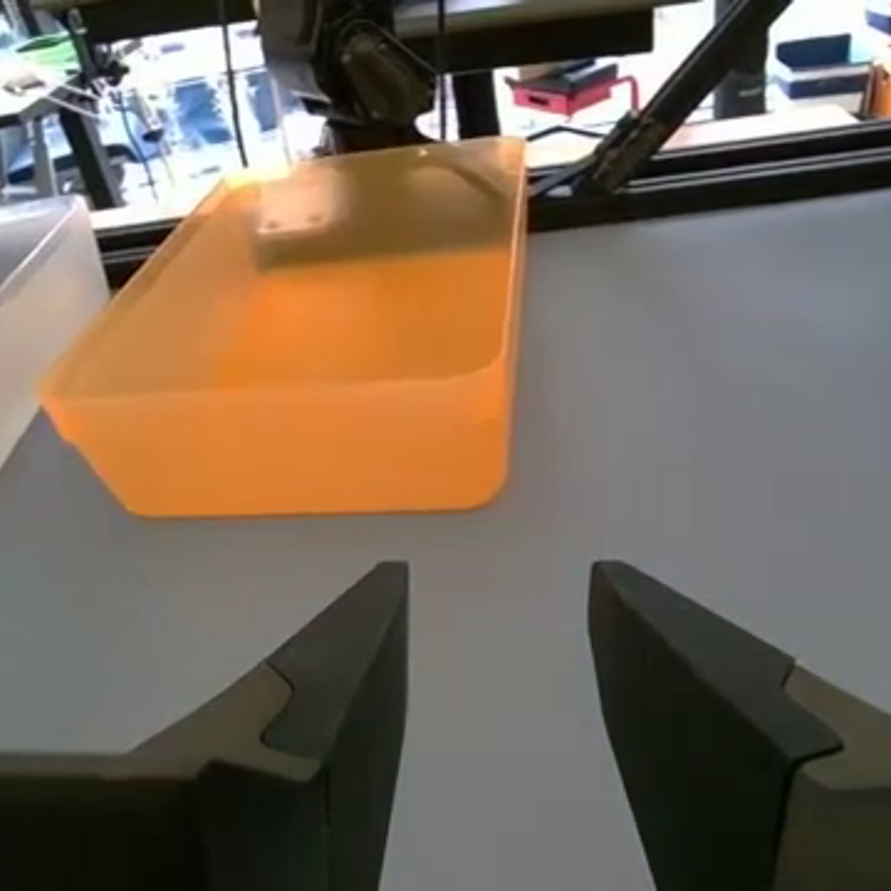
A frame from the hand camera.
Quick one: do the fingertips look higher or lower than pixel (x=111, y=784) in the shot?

higher

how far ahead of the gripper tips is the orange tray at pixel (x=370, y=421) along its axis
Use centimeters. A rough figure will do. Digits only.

18

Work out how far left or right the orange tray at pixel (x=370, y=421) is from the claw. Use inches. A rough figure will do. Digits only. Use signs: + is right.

-1

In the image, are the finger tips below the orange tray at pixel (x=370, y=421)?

yes

